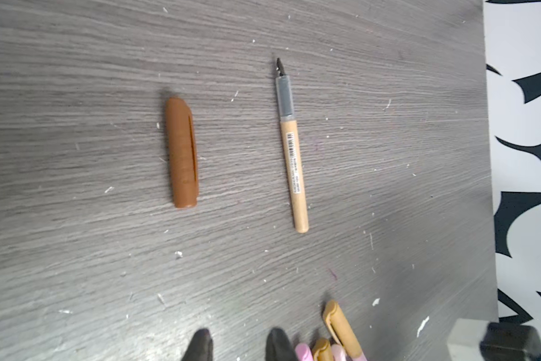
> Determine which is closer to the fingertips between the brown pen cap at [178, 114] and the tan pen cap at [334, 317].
brown pen cap
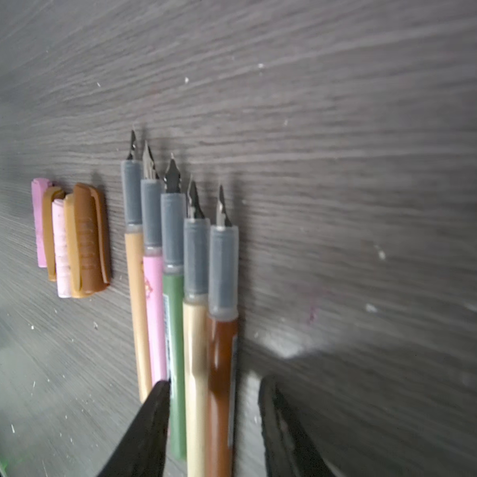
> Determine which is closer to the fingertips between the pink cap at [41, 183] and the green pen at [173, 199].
green pen
